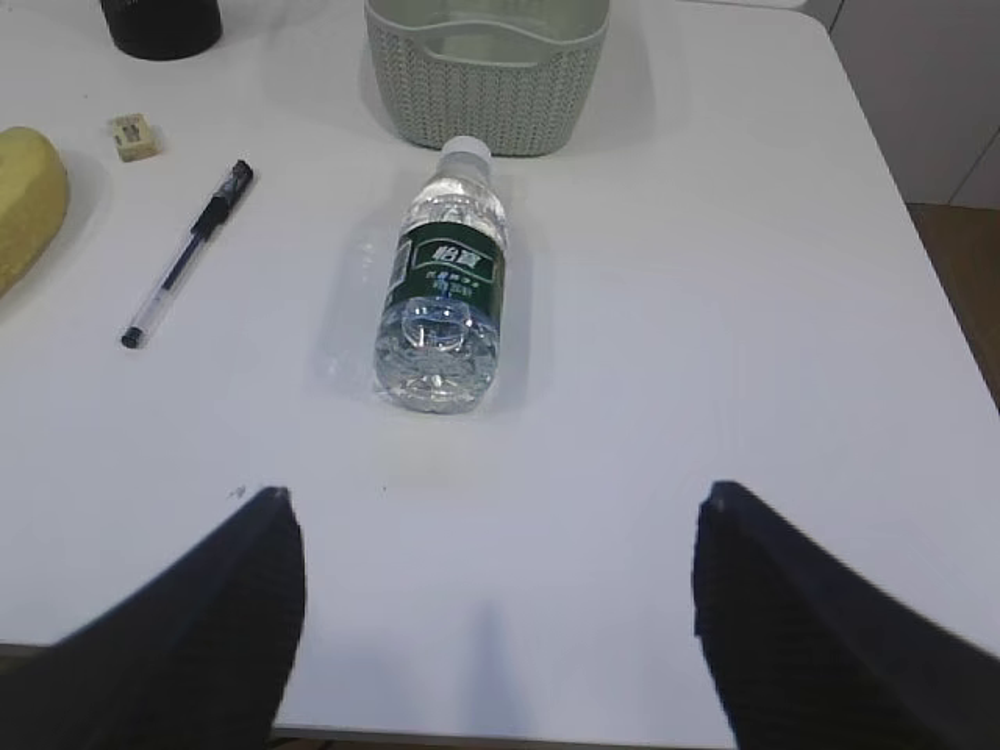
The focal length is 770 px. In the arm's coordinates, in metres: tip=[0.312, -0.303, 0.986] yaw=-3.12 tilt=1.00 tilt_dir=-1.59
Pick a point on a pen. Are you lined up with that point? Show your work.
Pen: pixel (238, 180)
Spot straight below the gripper: (447, 712)
Offset right in the picture ≈ -0.134 m
Offset up in the picture ≈ 0.303 m
Picture right, in the arm's axes = (cos(yaw), sin(yaw)) = (cos(-3.12), sin(-3.12)) = (-1.000, -0.022)
Picture up, in the arm's axes = (-sin(yaw), cos(yaw)) = (0.022, -1.000)
Move = offset right × picture right + offset up × picture up = -0.134 × (-1.000, -0.022) + 0.303 × (0.022, -1.000) = (0.141, -0.300) m
New position = tip + move = (0.312, -0.303) + (0.141, -0.300) = (0.453, -0.603) m
Distance to move = √(0.141² + (-0.300)²) = 0.331 m
Lined up (within 0.02 m)? 0.331 ≥ 0.02, so no
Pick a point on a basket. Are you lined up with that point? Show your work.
Basket: pixel (497, 71)
Spot straight below the gripper: (447, 712)
Offset right in the picture ≈ 0.020 m
Offset up in the picture ≈ 0.341 m
Picture right, in the arm's axes = (cos(yaw), sin(yaw)) = (cos(-3.12), sin(-3.12)) = (-1.000, -0.022)
Picture up, in the arm's axes = (-sin(yaw), cos(yaw)) = (0.022, -1.000)
Move = offset right × picture right + offset up × picture up = 0.020 × (-1.000, -0.022) + 0.341 × (0.022, -1.000) = (-0.012, -0.341) m
New position = tip + move = (0.312, -0.303) + (-0.012, -0.341) = (0.300, -0.644) m
Distance to move = √((-0.012)² + (-0.341)²) = 0.341 m
Lined up (within 0.02 m)? 0.341 ≥ 0.02, so no
